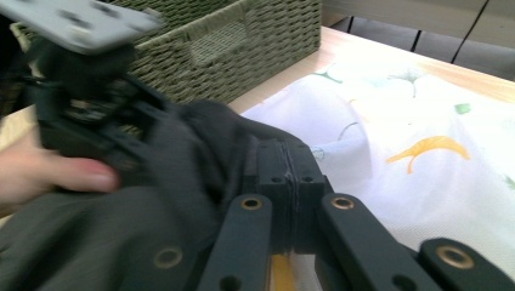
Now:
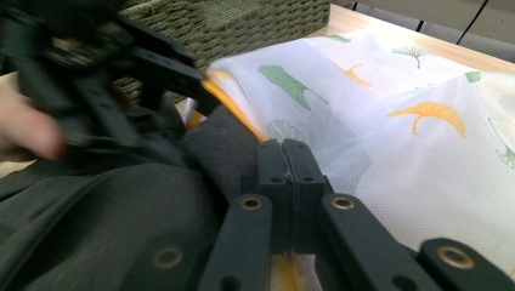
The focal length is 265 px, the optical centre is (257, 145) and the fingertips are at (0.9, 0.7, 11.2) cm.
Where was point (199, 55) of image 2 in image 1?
[188, 92]
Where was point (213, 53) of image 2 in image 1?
[202, 89]
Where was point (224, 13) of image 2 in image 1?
[211, 49]
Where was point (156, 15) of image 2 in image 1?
[140, 59]
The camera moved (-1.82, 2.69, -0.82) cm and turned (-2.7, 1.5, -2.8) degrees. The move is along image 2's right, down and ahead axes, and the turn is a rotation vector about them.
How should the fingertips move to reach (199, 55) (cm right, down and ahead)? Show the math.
Match in image 1: (188, 92)
Lens distortion: small
Corrected for the turn = (188, 92) rotated by (2.7, -1.5, 2.8) degrees = (183, 75)
Shift in y = 75 - 55 = 20 px
Pixels from centre = 75 - 145 = -70 px
Depth = (focal length · move down - pixels from centre · move ahead) / shift = (265 · 2.69 - (-70) · (-0.82)) / 20 = (712.85 - 57.4) / 20 = 655.45 / 20 = 32.8 cm
Right of the camera = (x - centre x) · depth / focal length = (199 - 257) · 32.8 / 265 = -7.2 cm
Down from the camera = (y - centre y) · depth / focal length = (55 - 145) · 32.8 / 265 = -11.1 cm
From the fingertips = (right, down, depth) - fingertips = (-7.2, -11.1, 32.8) - (0.9, 0.7, 11.2) = (-8.1, -11.8, 21.6) cm
Between the fingers? no
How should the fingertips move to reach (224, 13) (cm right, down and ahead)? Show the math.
Match in image 1: (211, 49)
Lens distortion: small
Corrected for the turn = (211, 49) rotated by (2.7, -1.5, 2.8) degrees = (208, 32)
Shift in y = 32 - 13 = 19 px
Pixels from centre = 32 - 145 = -113 px
Depth = (focal length · move down - pixels from centre · move ahead) / shift = (265 · 2.69 - (-113) · (-0.82)) / 19 = (712.85 - 92.66) / 19 = 620.19 / 19 = 32.6 cm
Right of the camera = (x - centre x) · depth / focal length = (224 - 257) · 32.6 / 265 = -4.1 cm
Down from the camera = (y - centre y) · depth / focal length = (13 - 145) · 32.6 / 265 = -16.2 cm
From the fingertips = (right, down, depth) - fingertips = (-4.1, -16.2, 32.6) - (0.9, 0.7, 11.2) = (-5.0, -16.9, 21.4) cm
Between the fingers? no
